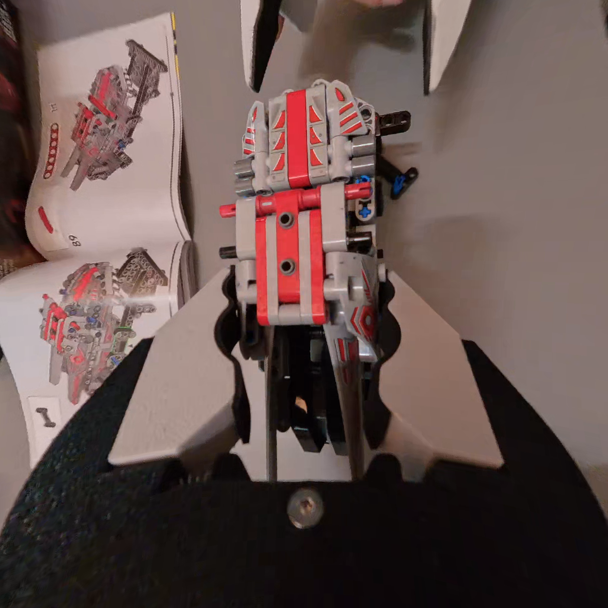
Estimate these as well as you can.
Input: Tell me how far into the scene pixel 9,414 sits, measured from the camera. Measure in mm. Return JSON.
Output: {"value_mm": 251}
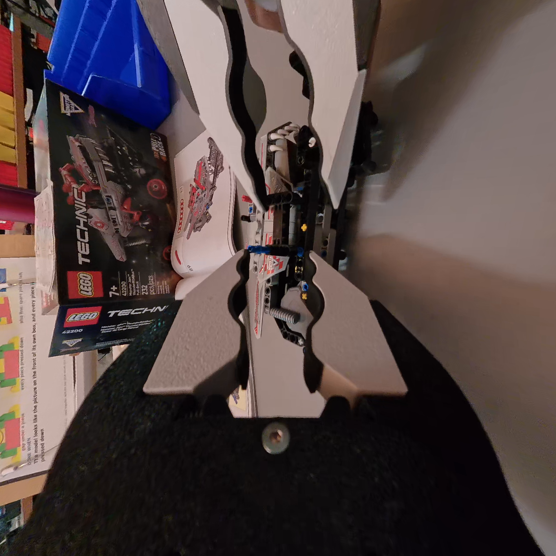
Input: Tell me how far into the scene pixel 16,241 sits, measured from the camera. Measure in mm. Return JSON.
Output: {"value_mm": 320}
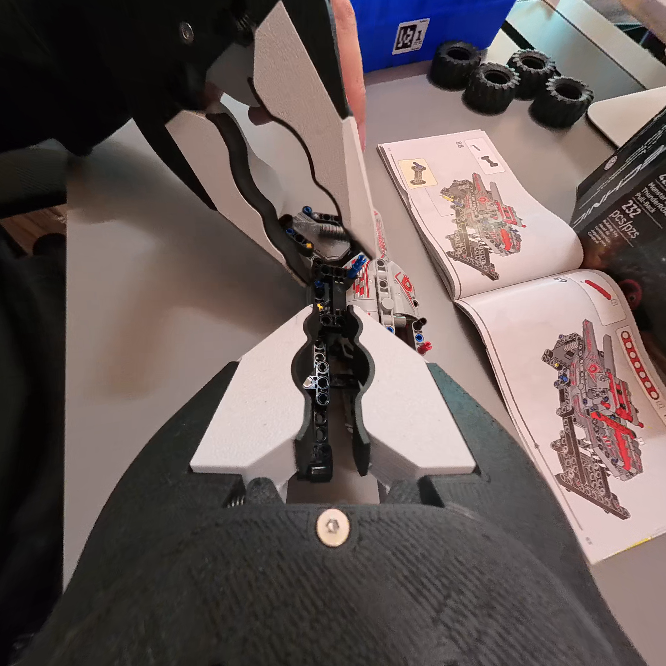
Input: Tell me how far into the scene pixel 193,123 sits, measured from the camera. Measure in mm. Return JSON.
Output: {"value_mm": 128}
